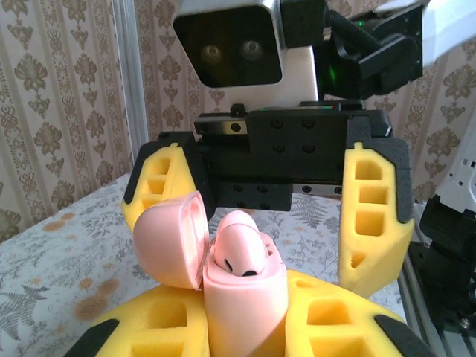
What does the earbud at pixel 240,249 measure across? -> roughly 12mm
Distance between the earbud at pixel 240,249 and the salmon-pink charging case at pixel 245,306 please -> roughly 12mm
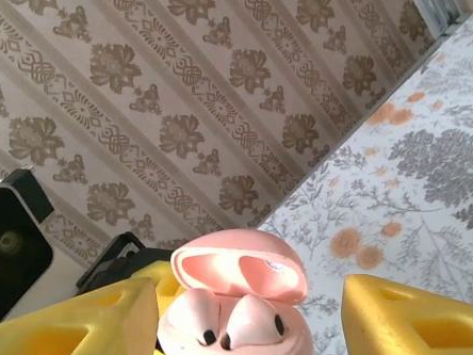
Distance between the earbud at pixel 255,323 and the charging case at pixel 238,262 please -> roughly 19mm
